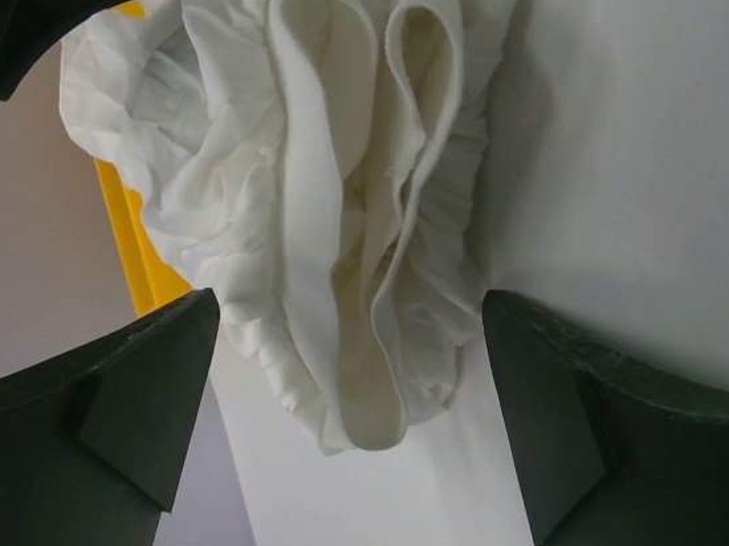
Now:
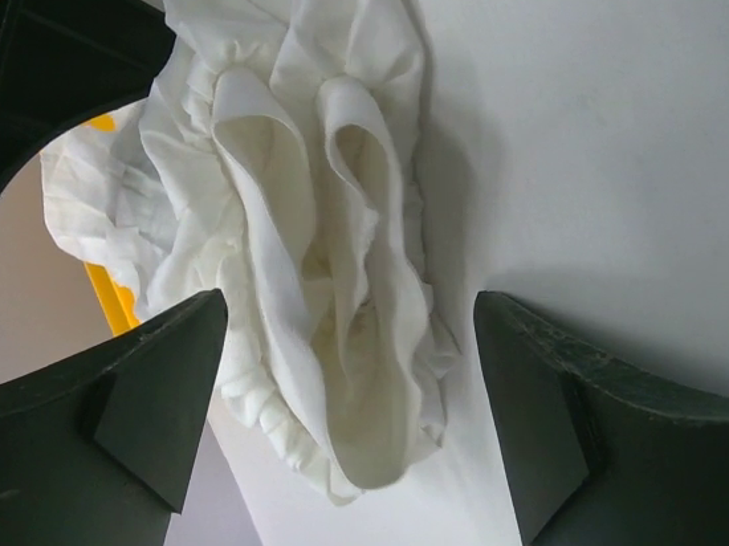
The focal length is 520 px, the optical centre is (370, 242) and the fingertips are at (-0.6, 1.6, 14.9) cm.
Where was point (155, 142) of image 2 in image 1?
[200, 21]
